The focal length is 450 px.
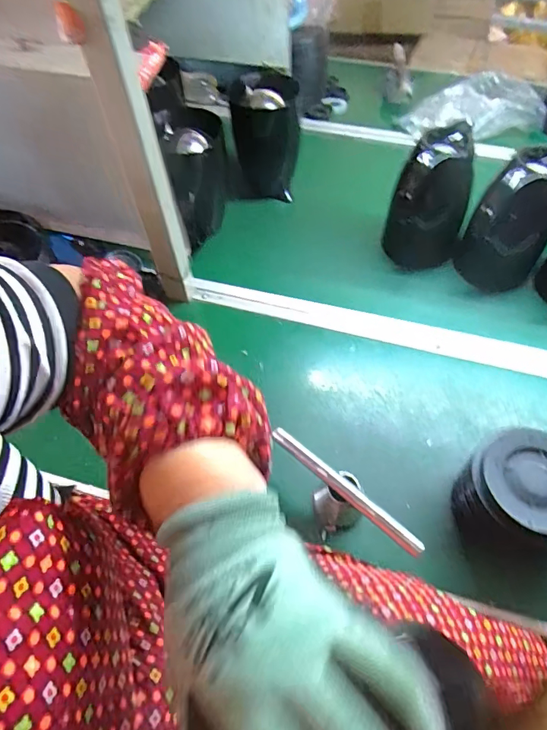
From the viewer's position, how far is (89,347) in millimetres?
293

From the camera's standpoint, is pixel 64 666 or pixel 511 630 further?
pixel 511 630

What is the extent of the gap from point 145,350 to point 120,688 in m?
0.202

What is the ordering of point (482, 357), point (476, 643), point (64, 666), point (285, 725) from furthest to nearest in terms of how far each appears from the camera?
1. point (482, 357)
2. point (476, 643)
3. point (64, 666)
4. point (285, 725)

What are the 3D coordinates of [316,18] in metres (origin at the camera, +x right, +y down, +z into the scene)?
(0.134, -1.084, 1.367)

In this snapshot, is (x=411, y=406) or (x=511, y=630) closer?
(x=511, y=630)

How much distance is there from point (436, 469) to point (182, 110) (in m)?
0.667

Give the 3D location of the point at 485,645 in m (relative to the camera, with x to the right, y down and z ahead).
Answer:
(0.190, 0.251, 0.401)

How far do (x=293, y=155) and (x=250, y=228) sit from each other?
0.153 meters

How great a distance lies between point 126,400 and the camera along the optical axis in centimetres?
28.2

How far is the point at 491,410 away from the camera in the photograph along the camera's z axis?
0.617 meters

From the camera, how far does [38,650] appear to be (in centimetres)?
22.5

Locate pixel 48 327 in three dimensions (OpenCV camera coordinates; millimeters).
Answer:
(-145, -24, 293)

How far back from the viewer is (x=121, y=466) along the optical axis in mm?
261

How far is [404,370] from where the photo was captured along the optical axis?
65.2 centimetres

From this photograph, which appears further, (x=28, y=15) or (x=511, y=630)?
(x=28, y=15)

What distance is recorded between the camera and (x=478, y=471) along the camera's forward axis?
47.8 cm

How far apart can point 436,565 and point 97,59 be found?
26.15 inches

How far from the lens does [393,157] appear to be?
941 mm

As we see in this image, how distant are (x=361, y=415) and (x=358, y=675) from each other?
1.507 feet

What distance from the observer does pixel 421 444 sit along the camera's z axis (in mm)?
594

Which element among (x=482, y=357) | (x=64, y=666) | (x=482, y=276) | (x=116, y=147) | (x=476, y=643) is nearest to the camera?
(x=64, y=666)

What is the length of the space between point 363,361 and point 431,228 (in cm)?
28.1
